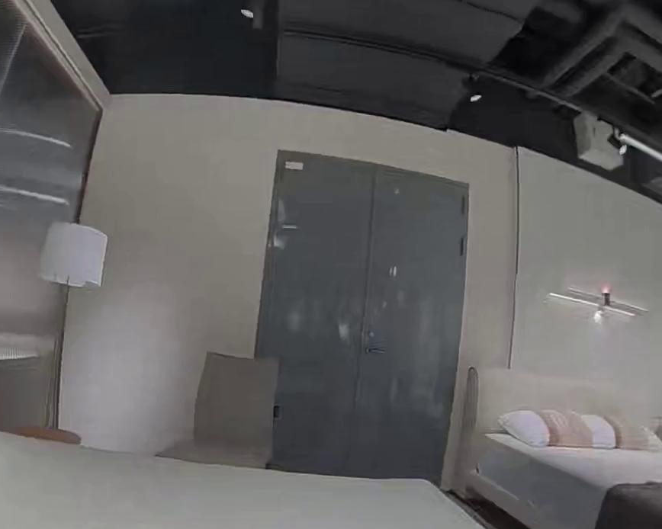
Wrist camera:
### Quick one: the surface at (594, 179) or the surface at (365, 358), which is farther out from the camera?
the surface at (594, 179)

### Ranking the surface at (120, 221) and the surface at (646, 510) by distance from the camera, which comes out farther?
the surface at (120, 221)

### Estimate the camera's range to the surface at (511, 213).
3.36m

